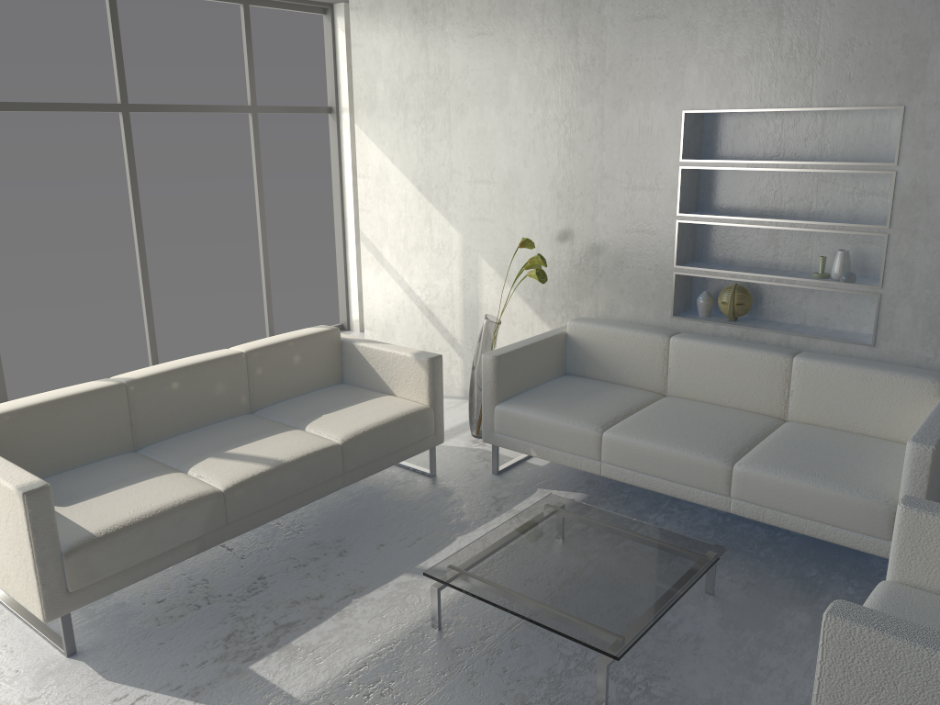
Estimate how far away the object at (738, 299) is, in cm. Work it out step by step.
Opposite edges: (720, 310), (749, 291)
Actual size ≈ 16.8 cm
Size in pixels = √((749 - 720)² + (310 - 291)²) = 35 px
Focal length ≈ 810 px
Depth = focal length · actual size / size in pixels = 810 · 16.8 / 35 = 388.8 cm
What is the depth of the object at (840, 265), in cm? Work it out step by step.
Opposite edges: (846, 249), (837, 280)
Actual size ≈ 14.5 cm
Size in pixels = √((846 - 837)² + (280 - 249)²) = 32 px
Depth = focal length · actual size / size in pixels = 810 · 14.5 / 32 = 367.0 cm
